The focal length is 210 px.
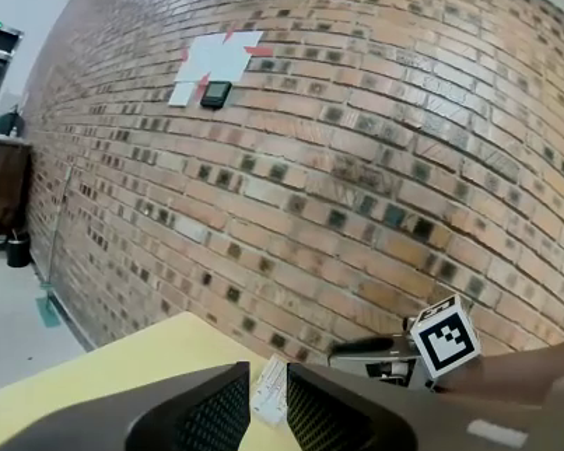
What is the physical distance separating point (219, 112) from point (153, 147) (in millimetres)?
291

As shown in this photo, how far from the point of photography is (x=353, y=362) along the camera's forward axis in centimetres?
24.2

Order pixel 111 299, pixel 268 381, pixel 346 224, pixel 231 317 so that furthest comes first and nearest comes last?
pixel 111 299, pixel 231 317, pixel 346 224, pixel 268 381

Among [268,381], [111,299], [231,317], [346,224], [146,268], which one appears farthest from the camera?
[111,299]

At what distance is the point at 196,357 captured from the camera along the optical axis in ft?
1.411

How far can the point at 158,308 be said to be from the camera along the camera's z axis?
657 mm

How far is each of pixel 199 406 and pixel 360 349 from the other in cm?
27.8

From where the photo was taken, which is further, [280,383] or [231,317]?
[231,317]

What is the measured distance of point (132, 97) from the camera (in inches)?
30.00

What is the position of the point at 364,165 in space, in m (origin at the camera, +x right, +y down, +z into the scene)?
(0.196, -0.145, 0.496)

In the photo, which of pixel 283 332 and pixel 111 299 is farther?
pixel 111 299

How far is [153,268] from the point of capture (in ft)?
2.195

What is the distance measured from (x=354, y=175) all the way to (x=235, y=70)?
0.499m

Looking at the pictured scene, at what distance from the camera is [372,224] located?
48.4 centimetres

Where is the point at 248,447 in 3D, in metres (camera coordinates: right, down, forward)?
(-0.054, 0.396, 0.249)

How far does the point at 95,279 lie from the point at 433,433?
48.45 inches

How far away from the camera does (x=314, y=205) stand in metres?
0.525

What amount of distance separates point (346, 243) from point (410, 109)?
37.1cm

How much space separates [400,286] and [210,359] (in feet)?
1.666

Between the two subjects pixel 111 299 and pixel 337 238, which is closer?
pixel 337 238

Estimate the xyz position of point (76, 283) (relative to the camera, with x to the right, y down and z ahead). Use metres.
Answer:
(-1.175, 0.280, 0.858)

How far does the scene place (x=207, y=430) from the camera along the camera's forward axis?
52 mm

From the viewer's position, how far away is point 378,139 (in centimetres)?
49.0
